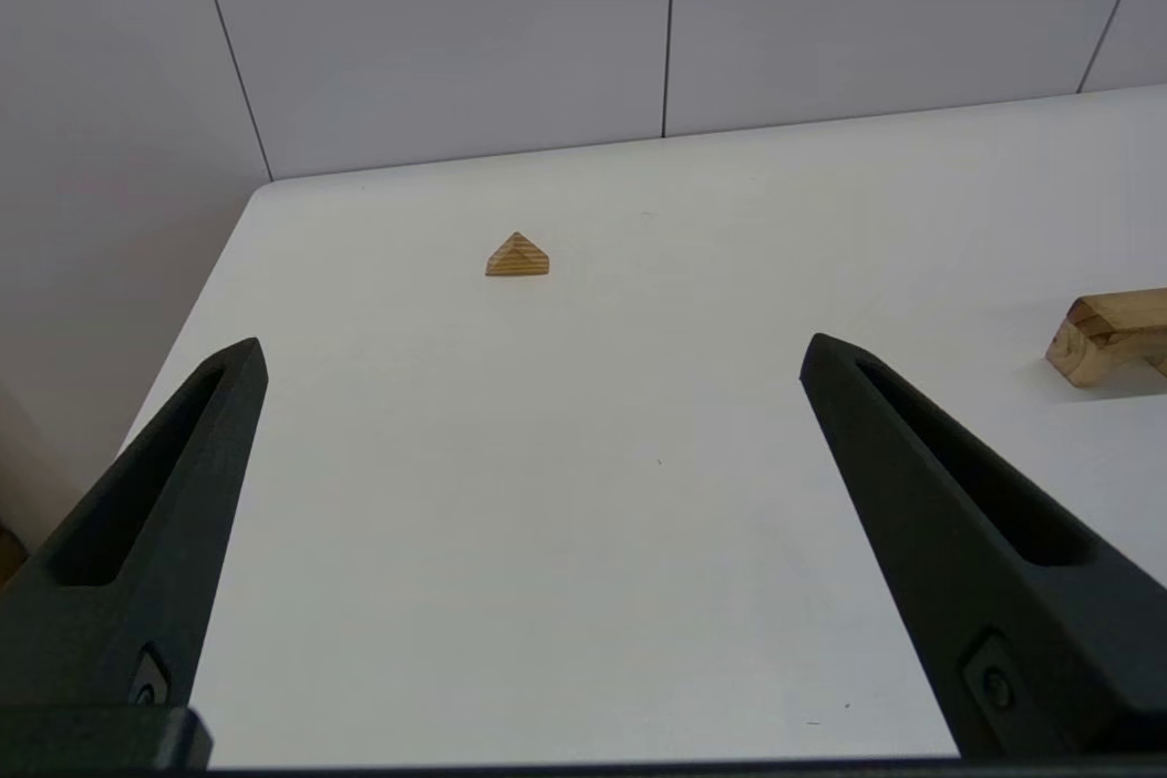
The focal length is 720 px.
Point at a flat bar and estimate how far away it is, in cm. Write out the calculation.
Position in the image: (1135, 309)
Edges: (1116, 292), (1121, 369)
Size in the image = √((1121 − 1116)² + (369 − 292)²) = 77 px
Real size ≈ 4.1 cm
Distance = focal length × real size ÷ size in the image = 720 × 4.1 ÷ 77 = 38.3 cm
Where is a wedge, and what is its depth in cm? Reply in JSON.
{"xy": [518, 256], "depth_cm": 54.4}
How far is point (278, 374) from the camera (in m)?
0.479
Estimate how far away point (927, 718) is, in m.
0.277
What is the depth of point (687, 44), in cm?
65.2
